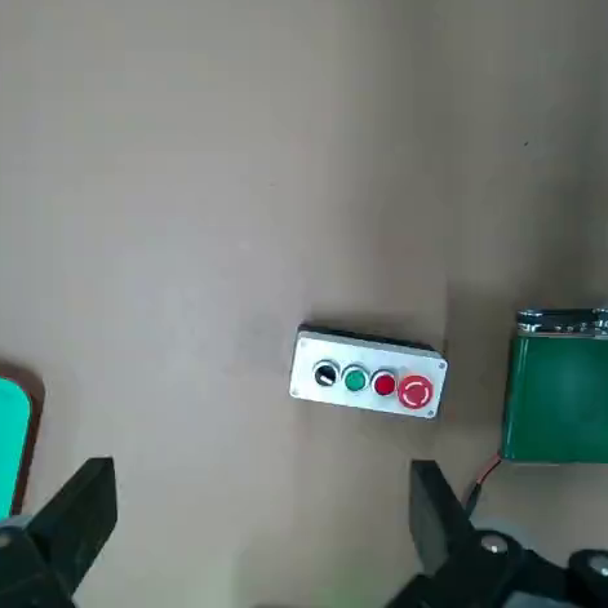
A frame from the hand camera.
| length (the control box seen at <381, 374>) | 16.9 centimeters |
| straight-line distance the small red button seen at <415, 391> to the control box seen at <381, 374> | 4.1 centimeters |
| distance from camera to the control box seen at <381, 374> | 56.0 centimeters |
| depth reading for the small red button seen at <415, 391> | 55.4 centimeters |
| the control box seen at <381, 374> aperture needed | 8.3 centimeters |
